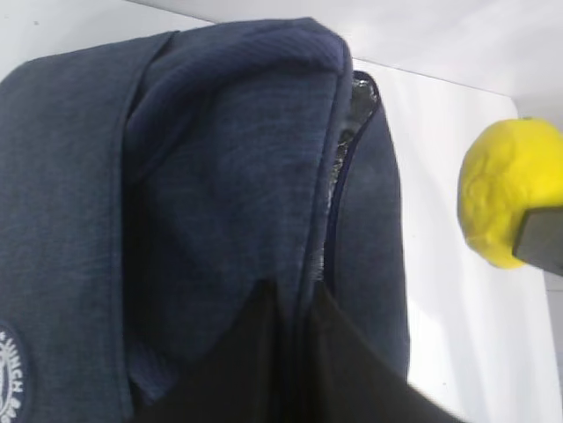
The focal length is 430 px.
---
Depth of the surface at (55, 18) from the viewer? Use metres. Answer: approximately 0.237 meters
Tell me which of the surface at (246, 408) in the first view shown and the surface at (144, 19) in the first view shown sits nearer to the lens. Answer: the surface at (246, 408) in the first view shown
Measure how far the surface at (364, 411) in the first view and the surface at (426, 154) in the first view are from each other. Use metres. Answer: approximately 0.414 meters
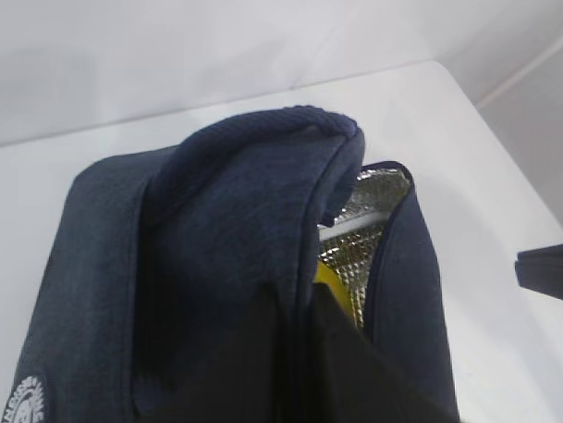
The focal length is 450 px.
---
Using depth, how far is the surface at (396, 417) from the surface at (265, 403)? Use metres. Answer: approximately 0.019 meters
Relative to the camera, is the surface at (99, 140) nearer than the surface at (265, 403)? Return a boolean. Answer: false
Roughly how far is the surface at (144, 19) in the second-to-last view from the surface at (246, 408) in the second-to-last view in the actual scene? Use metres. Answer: approximately 0.262 meters
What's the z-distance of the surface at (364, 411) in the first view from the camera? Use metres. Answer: approximately 0.062 meters
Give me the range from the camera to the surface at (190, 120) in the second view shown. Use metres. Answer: approximately 0.401 meters
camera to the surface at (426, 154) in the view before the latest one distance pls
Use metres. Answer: approximately 0.445 meters
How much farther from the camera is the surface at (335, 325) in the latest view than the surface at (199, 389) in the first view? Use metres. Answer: 0.021 meters
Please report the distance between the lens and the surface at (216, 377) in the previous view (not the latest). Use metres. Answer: approximately 0.070 meters
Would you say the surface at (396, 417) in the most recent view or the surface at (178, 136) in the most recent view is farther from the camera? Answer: the surface at (178, 136) in the most recent view
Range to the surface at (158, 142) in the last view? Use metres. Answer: approximately 0.378 meters
